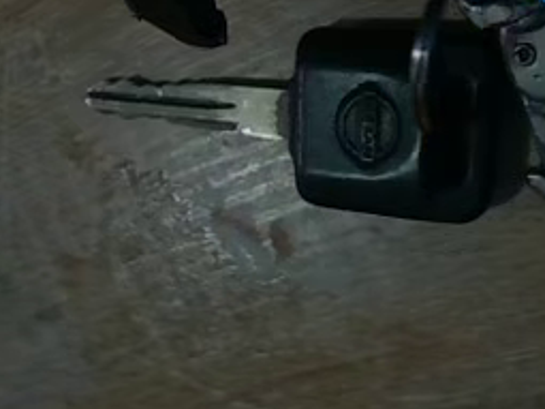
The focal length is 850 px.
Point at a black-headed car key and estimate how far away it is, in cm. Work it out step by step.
Pixel: (349, 123)
Endpoints: (306, 35), (306, 200)
Size in pixels = 200 - 35 = 165 px
Real size ≈ 2.5 cm
Depth = focal length · real size / size in pixels = 850 · 2.5 / 165 = 12.9 cm
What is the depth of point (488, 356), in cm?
14.0
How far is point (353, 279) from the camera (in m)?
0.15
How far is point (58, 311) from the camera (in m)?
0.17
